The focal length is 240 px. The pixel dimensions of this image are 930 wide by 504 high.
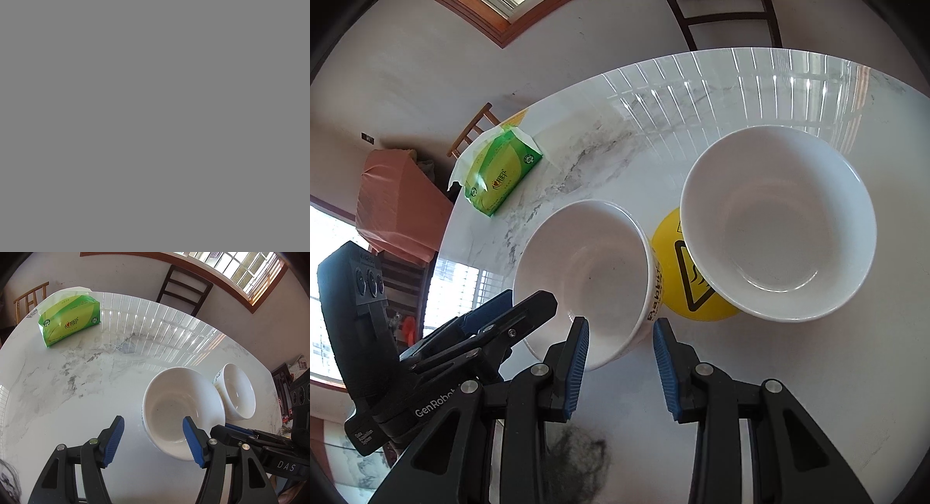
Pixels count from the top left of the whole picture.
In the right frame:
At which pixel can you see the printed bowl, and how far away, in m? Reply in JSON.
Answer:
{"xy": [581, 276], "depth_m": 0.210}

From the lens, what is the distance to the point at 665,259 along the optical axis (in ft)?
0.63

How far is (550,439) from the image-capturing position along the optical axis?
196mm

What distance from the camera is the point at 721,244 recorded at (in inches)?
6.10

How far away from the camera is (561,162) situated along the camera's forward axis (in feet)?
0.98

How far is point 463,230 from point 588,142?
12.92 inches

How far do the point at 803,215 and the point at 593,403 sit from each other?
23.3cm

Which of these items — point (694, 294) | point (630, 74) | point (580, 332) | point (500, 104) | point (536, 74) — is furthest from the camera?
point (500, 104)

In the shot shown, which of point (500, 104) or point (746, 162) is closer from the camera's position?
point (746, 162)

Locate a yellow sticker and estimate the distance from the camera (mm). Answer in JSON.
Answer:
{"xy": [679, 271], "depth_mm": 184}

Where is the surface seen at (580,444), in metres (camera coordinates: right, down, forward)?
(-0.037, 0.174, 0.179)

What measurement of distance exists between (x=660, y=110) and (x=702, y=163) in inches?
6.65

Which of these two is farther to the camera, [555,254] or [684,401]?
[555,254]

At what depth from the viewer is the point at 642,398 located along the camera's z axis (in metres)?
0.17

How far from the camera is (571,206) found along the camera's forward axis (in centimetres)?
16.9

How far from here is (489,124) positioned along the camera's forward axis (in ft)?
3.54

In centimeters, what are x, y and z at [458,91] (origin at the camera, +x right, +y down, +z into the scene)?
(-92.0, -98.9, 85.5)

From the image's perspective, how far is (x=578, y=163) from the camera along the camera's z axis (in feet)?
0.92

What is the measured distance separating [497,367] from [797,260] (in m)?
0.20
